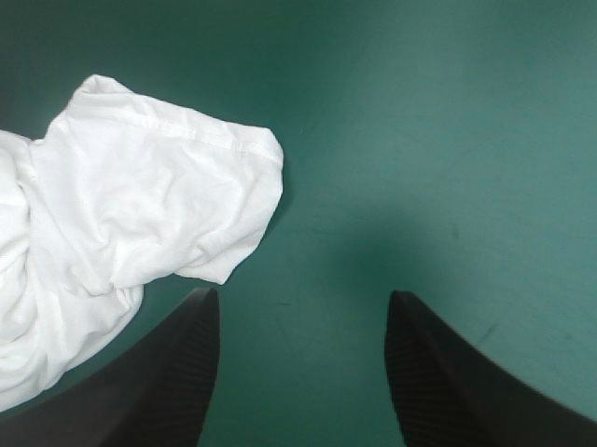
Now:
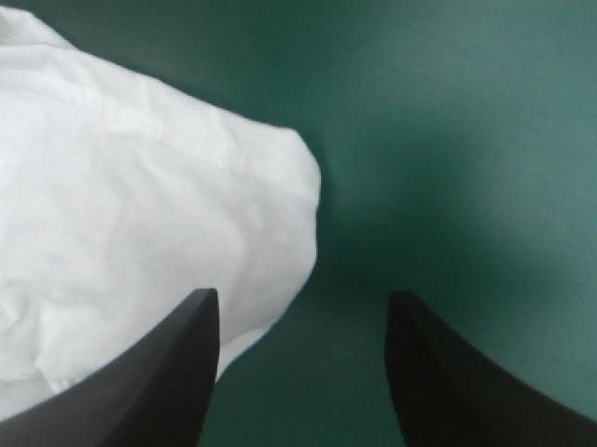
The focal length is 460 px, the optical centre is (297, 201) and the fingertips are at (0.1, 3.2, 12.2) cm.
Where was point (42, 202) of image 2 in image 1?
[122, 178]
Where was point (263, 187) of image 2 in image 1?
[253, 157]
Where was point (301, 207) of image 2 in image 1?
[273, 165]
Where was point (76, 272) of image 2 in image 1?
[145, 211]
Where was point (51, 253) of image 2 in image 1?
[129, 202]
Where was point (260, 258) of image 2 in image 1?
[252, 193]
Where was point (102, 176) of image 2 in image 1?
[159, 160]
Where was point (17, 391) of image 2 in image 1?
[96, 300]
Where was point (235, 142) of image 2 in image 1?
[237, 137]
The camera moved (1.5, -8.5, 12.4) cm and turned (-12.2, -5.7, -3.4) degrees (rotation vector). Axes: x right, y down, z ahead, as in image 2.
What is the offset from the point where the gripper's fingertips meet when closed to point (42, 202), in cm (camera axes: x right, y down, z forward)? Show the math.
In image 1: (122, 178)
Lens distortion: small
With the camera's turn undone = (122, 178) rotated by (12.2, 5.7, 3.4) degrees = (172, 70)
Disparity in y = 70 − 202 = -132 px
Pixels from centre = 70 − 201 = -131 px
Depth = (focal length × move down − pixels from centre × move ahead) ÷ disparity = (460 × (-8.5) − (-131) × 12.4) ÷ (-132) = (-3910 − (-1624.4)) ÷ (-132) = -2285.6 ÷ (-132) = 17.3 cm
Right of the camera = (x − centre x) × depth ÷ focal length = (42 − 297) × 17.3 ÷ 460 = -9.6 cm
Down from the camera = (y − centre y) × depth ÷ focal length = (202 − 201) × 17.3 ÷ 460 = 0.0 cm
Offset = (right, down, depth) − fingertips = (-9.6, 0.0, 17.3) − (0.1, 3.2, 12.2) = (-9.7, -3.2, 5.1) cm
Would closing now pinch that exact spot? no
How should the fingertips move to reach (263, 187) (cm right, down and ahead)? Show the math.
In image 1: (253, 157)
Lens distortion: small
With the camera's turn undone = (253, 157) rotated by (12.2, 5.7, 3.4) degrees = (304, 54)
Disparity in y = 54 − 187 = -133 px
Pixels from centre = 54 − 201 = -147 px
Depth = (focal length × move down − pixels from centre × move ahead) ÷ disparity = (460 × (-8.5) − (-147) × 12.4) ÷ (-133) = (-3910 − (-1822.8)) ÷ (-133) = -2087.2 ÷ (-133) = 15.7 cm
Right of the camera = (x − centre x) × depth ÷ focal length = (263 − 297) × 15.7 ÷ 460 = -1.2 cm
Down from the camera = (y − centre y) × depth ÷ focal length = (187 − 201) × 15.7 ÷ 460 = -0.5 cm
Offset = (right, down, depth) − fingertips = (-1.2, -0.5, 15.7) − (0.1, 3.2, 12.2) = (-1.3, -3.7, 3.5) cm
Would closing now pinch that exact spot? no
